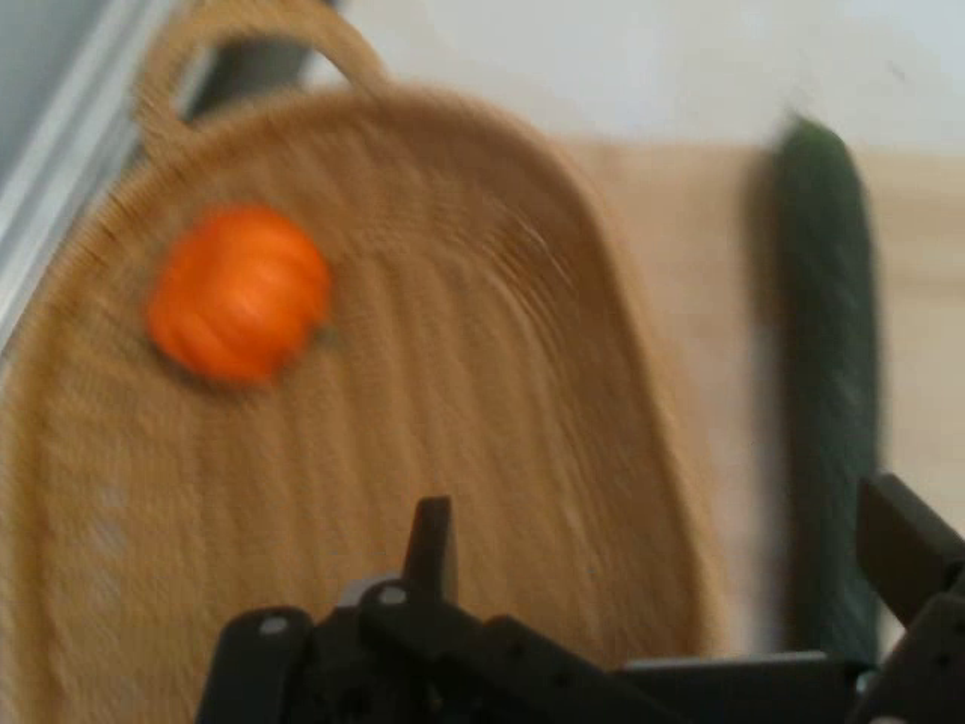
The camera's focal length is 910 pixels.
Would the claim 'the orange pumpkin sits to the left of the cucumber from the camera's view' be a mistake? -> no
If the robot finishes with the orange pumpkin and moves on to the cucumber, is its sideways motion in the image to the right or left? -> right
